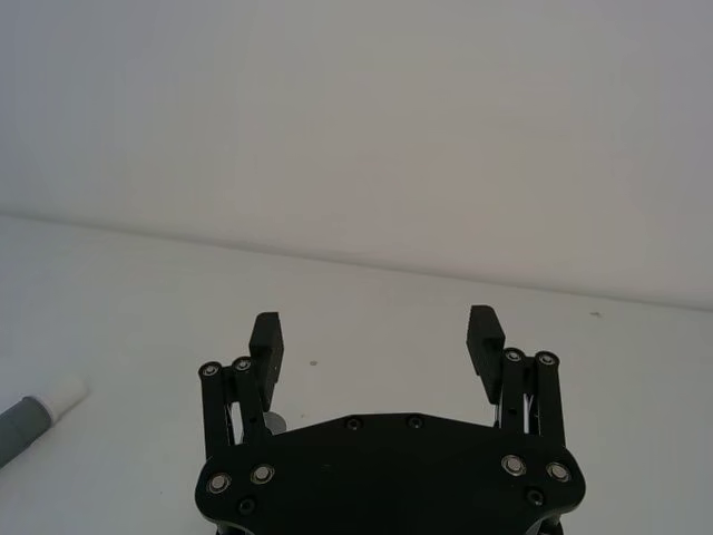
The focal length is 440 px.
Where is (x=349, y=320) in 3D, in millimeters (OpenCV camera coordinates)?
(-8, 45, 370)

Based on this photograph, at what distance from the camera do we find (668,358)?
12.63 inches

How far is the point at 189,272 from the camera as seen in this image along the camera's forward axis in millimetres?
427

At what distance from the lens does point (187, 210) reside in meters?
0.481

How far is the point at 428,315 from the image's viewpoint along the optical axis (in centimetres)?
37.7

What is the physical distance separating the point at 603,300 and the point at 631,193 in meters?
0.099

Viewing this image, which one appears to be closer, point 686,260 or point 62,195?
point 686,260

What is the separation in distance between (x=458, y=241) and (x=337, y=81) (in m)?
0.177

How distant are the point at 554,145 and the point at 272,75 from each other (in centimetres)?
24.2

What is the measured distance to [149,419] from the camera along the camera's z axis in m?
0.282

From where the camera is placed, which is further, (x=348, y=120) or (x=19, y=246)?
(x=19, y=246)

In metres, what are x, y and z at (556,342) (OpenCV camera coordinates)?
(0.155, 0.059, 0.341)

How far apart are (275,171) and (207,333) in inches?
6.63

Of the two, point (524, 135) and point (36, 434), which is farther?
point (524, 135)

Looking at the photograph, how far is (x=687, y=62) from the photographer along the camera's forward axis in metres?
0.300

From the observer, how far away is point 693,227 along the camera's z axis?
34.8 centimetres

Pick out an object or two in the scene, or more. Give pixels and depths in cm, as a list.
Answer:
- white-tipped cuff [46,401]: 28.8 cm

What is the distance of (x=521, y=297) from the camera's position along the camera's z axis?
397 millimetres
